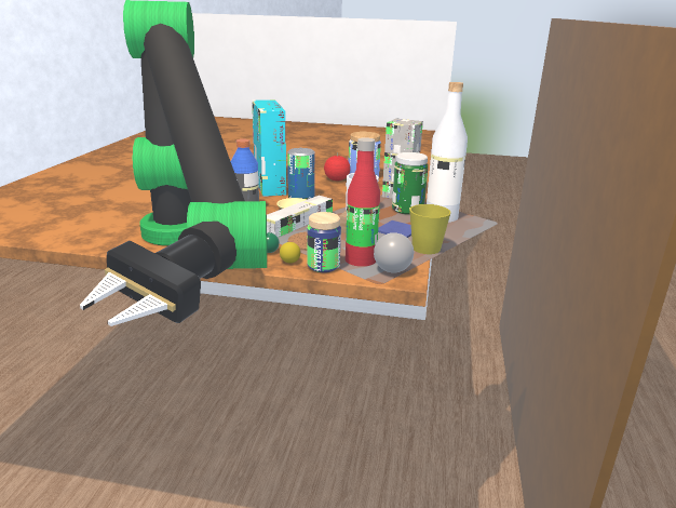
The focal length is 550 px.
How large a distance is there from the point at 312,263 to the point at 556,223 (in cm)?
89.0

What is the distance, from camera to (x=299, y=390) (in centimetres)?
206.9

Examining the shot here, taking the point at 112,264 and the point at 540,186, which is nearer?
the point at 112,264

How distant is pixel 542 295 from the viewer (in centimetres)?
166.0

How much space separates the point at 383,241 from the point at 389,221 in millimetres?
283

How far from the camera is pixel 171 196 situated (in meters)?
1.080

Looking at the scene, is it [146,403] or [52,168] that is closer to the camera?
[52,168]

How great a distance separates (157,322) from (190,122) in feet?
5.814

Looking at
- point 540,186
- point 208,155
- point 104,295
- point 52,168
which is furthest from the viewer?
point 540,186

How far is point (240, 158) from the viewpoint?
3.996ft

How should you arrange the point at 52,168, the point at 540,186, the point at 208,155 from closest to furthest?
the point at 208,155, the point at 52,168, the point at 540,186

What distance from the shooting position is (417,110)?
7.202ft

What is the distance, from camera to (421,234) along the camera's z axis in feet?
3.512

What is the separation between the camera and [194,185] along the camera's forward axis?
2.765 feet

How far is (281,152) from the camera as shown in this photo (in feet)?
4.464

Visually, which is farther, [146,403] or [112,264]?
[146,403]

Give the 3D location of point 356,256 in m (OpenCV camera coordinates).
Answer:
(0.035, 0.005, 1.024)

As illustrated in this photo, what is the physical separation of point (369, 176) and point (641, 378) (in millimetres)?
1794

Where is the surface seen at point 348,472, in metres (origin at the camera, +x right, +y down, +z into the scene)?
(0.032, 0.679, 1.710)

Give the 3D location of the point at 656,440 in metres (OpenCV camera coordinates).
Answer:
(1.083, 0.635, 1.876)

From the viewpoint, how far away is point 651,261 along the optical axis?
875 millimetres

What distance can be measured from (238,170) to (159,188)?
0.203 meters

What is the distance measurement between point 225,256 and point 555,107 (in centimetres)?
138.6
